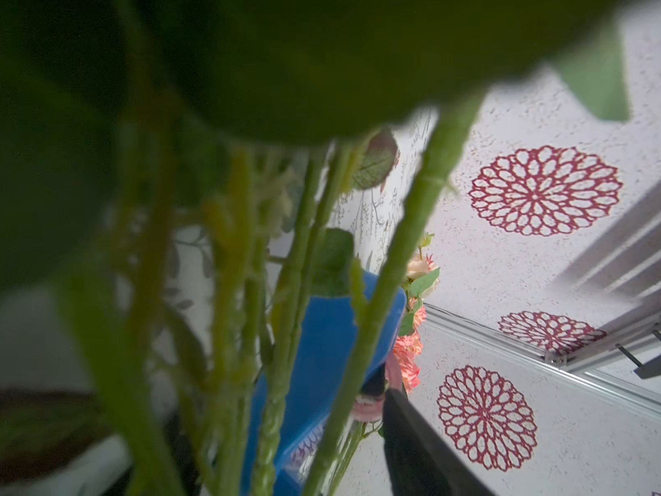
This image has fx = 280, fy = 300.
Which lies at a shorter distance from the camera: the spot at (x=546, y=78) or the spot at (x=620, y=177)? The spot at (x=546, y=78).
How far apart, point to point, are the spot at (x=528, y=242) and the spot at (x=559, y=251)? 44 mm.
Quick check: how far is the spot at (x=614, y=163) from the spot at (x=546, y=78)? 137 mm.
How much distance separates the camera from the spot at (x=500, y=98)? 355 mm.
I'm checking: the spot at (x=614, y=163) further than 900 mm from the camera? No.
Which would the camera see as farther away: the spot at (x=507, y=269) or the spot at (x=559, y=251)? The spot at (x=507, y=269).
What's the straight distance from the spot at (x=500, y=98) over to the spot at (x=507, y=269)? 333 mm.
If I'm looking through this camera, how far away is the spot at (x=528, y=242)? 507 mm.
